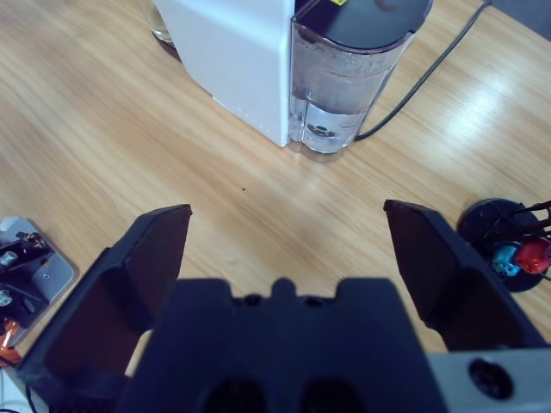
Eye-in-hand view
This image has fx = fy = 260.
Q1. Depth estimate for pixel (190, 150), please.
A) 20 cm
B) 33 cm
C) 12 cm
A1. B

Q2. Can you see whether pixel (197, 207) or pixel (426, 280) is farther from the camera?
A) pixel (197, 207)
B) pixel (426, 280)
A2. A

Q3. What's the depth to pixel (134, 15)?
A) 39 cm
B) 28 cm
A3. A

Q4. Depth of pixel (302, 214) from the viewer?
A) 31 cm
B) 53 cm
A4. A

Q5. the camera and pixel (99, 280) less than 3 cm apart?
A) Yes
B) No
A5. B

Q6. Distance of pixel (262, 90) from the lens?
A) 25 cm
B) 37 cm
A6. A

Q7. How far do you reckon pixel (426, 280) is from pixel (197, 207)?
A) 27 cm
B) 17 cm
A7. A

